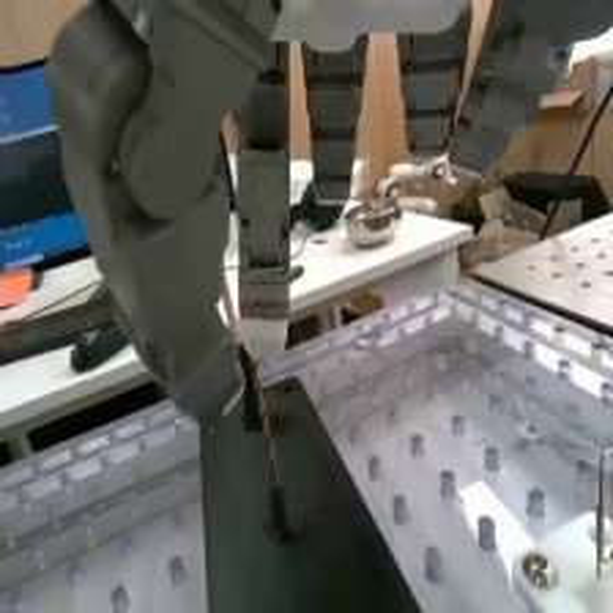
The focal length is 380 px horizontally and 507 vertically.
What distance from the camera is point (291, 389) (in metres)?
0.242

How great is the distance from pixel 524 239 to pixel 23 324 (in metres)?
2.113

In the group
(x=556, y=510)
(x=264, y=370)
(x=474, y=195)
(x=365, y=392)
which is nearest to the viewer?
(x=556, y=510)

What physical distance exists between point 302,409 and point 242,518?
66mm

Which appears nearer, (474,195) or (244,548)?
(244,548)

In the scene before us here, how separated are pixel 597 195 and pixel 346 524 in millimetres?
2241

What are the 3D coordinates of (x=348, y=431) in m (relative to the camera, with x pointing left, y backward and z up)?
(-0.022, -0.216, -0.055)

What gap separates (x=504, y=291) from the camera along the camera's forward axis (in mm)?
316

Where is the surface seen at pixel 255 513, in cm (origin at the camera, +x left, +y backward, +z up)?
(2.5, -16.8, -7.1)

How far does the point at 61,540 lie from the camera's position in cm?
19.8

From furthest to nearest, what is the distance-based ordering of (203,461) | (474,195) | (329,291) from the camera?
(474,195) > (329,291) > (203,461)

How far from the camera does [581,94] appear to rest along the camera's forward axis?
2.450 metres

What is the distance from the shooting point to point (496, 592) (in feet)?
0.425

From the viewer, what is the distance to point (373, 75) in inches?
97.50

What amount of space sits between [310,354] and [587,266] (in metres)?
0.236

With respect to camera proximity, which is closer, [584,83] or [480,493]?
[480,493]

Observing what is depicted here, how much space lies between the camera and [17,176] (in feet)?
2.659

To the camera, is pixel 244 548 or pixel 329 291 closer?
pixel 244 548

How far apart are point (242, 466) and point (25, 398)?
1.614ft

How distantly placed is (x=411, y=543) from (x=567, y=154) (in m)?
3.115

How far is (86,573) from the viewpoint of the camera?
177 millimetres

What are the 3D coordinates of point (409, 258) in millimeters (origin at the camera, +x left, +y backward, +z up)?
(-171, -653, 61)

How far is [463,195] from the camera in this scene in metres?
3.010
